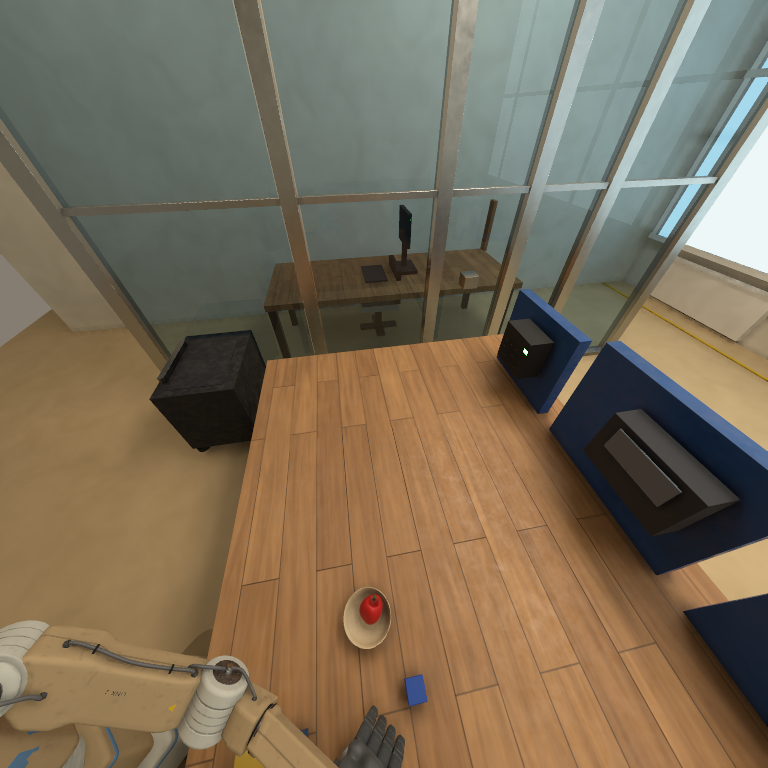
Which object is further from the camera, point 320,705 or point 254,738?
point 320,705

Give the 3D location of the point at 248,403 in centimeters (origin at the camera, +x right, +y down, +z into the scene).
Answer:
(-101.5, 14.6, 209.0)

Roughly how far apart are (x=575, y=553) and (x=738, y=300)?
426.5 cm

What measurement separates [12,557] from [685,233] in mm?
5436

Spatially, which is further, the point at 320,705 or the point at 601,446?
the point at 601,446

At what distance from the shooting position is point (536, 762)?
709 mm

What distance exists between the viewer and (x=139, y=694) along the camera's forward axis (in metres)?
0.507

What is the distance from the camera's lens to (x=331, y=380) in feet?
5.678

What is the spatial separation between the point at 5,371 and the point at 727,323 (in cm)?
827.4

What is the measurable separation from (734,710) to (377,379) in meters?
1.672

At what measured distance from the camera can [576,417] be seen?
125.6 centimetres

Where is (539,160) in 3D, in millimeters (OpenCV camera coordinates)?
(992, -1426, 1780)

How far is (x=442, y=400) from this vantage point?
1.601m

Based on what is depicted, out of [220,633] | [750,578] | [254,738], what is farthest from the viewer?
[750,578]

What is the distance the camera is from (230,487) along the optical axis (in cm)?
209.8

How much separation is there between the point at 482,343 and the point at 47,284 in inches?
189.91

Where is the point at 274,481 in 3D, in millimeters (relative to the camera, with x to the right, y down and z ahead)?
(-494, 440, 1259)

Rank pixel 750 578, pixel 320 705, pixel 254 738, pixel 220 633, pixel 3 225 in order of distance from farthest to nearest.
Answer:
1. pixel 3 225
2. pixel 750 578
3. pixel 220 633
4. pixel 320 705
5. pixel 254 738

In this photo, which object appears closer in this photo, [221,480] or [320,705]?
[320,705]

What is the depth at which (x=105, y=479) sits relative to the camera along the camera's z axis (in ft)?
7.070

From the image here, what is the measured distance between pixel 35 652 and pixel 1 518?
262.2cm

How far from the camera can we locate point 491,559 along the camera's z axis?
1.031 meters

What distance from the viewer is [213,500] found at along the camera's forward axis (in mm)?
2028
